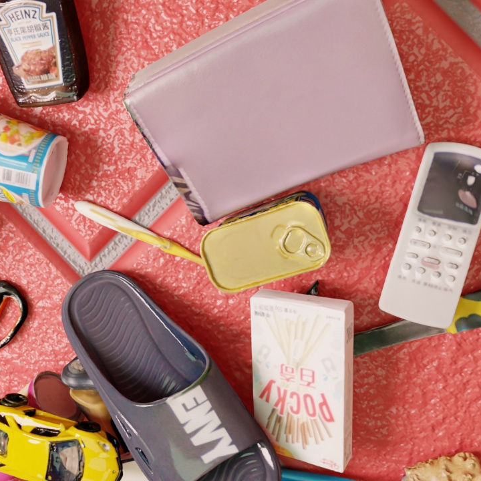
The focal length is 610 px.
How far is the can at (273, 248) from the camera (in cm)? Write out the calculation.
Edge pixels: (203, 264), (326, 223)
True size ~ 11.1 cm
Size in the image = sqrt((326 - 203)**2 + (264 - 223)**2) = 130 px
Depth = focal length * true size / size in the image = 610 * 11.1 / 130 = 52.1 cm
